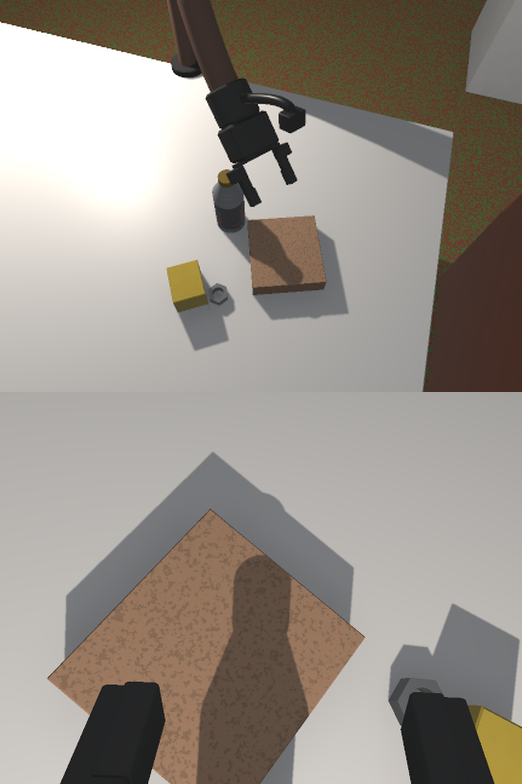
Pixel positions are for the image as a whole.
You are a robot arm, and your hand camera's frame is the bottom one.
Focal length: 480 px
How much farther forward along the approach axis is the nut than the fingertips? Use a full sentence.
Only counting the approach direction, the nut is forward of the fingertip plane by 5.5 in.

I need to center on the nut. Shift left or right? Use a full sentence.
In this image, the nut sits on the gripper's right.

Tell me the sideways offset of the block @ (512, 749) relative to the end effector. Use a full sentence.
The lateral shift required before the jaws line up with the block @ (512, 749) is 5.3 in right.

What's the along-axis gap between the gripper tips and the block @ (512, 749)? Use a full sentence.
Measured along the approach axis, the fingertips are short of the block @ (512, 749) by 3.8 in.

